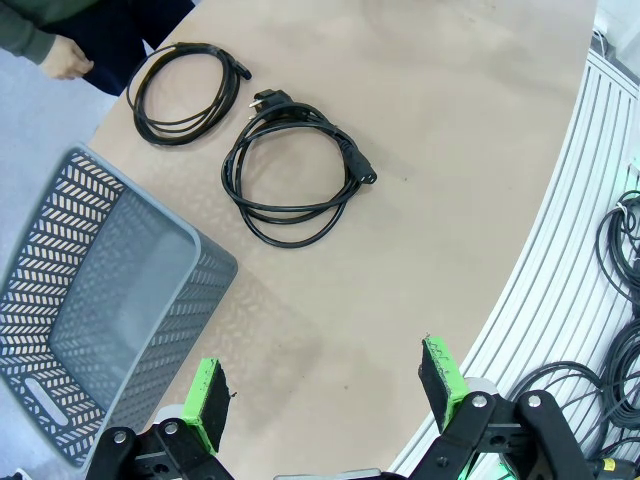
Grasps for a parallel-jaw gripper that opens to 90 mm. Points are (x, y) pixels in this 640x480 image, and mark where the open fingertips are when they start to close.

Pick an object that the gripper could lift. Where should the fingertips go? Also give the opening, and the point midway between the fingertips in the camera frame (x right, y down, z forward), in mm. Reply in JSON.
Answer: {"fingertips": [[302, 147], [336, 120]], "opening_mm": 54, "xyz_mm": [8, -136, 416]}

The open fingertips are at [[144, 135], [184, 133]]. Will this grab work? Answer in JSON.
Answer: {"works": false, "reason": "too_narrow"}

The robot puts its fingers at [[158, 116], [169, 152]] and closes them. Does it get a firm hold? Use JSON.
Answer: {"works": false, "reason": "slips"}

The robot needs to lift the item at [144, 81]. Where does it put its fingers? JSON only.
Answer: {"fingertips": [[133, 135], [158, 114]]}

